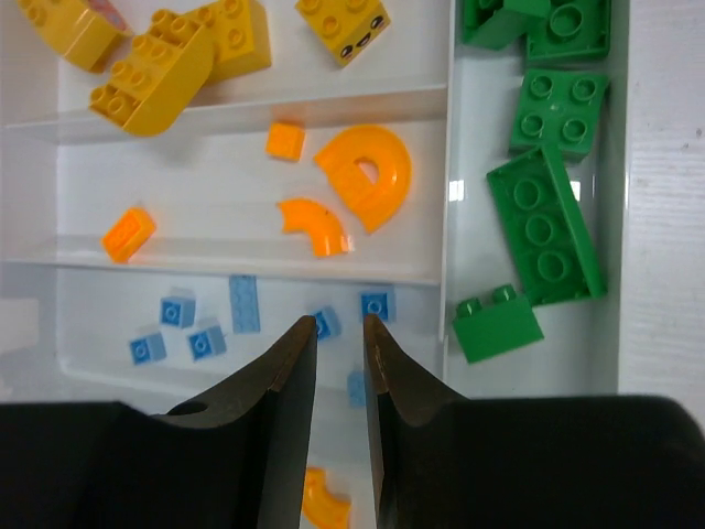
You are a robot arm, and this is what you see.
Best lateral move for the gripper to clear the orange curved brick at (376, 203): left.
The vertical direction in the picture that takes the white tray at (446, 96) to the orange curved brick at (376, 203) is down.
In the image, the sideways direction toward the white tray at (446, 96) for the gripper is right.
